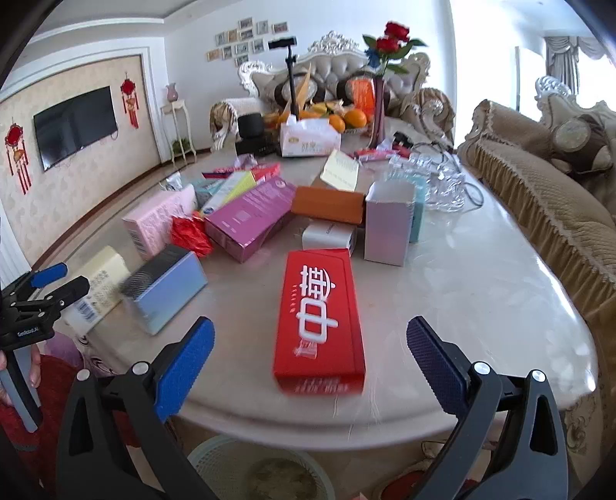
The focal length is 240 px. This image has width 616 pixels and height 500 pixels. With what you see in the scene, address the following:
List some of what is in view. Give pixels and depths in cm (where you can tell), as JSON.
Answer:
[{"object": "mesh waste basket", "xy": [262, 473]}, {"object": "red box", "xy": [320, 317], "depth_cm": 12.7}]

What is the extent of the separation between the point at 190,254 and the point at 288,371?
0.435 feet

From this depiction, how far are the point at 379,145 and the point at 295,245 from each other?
39.6cm

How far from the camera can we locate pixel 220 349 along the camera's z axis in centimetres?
15.2

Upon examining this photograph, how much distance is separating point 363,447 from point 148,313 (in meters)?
0.176

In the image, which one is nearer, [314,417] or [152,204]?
[314,417]

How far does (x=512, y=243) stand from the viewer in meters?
0.217

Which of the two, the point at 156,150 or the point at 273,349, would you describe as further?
the point at 156,150

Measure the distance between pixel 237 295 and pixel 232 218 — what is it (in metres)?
0.079

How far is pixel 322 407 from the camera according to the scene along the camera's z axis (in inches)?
4.59

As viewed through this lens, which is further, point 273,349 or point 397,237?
point 397,237

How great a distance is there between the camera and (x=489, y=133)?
2.872ft

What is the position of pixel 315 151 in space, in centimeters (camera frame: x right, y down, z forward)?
(0.9, -22.9, 50.6)

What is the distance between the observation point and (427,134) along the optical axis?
3.779 ft

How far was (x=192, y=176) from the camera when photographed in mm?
519

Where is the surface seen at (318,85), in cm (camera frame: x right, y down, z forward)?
(5.8, -133.8, 155.3)

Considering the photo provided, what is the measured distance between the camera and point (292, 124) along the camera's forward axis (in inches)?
18.61

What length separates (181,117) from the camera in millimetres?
2703
